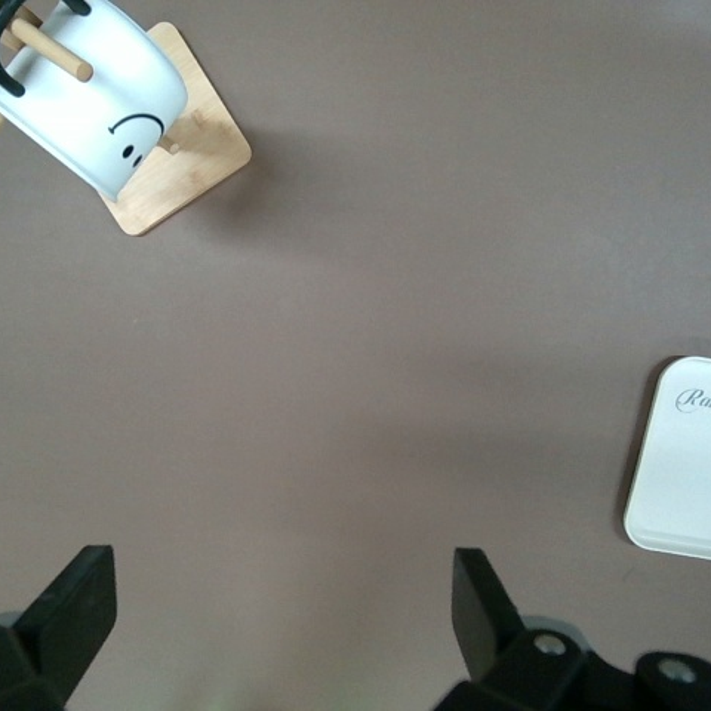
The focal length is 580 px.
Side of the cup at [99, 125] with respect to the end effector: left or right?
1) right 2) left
2
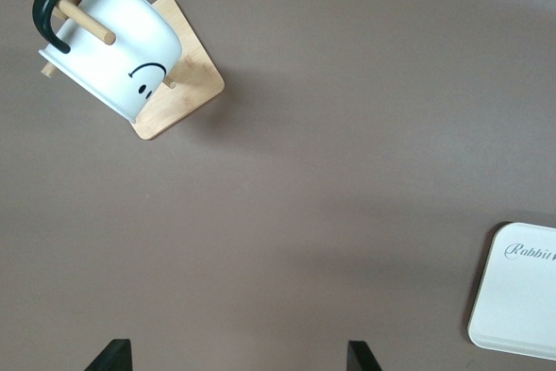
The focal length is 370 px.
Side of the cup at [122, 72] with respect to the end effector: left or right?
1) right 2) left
2
